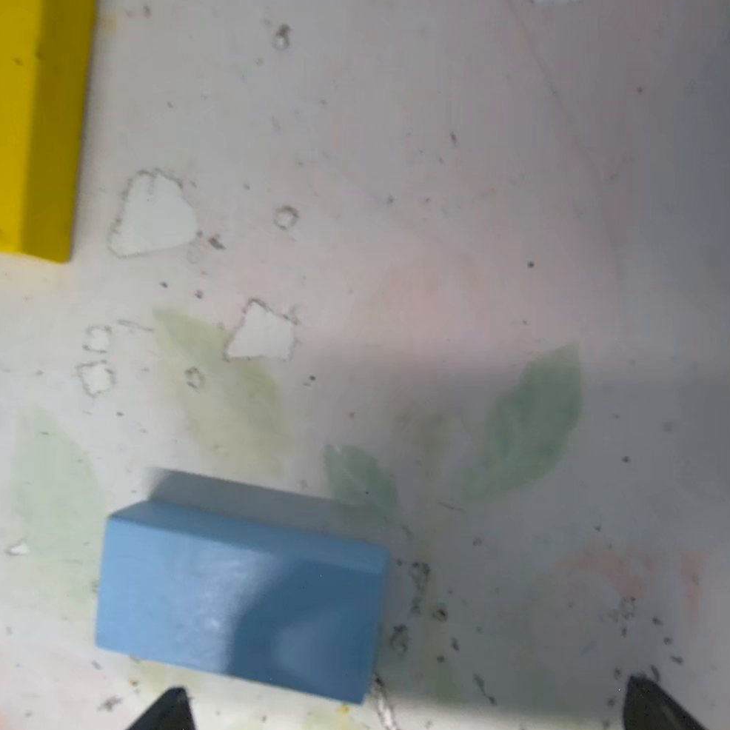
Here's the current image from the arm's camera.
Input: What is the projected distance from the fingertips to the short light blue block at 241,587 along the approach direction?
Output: 14 mm.
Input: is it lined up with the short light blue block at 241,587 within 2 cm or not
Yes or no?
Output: No.
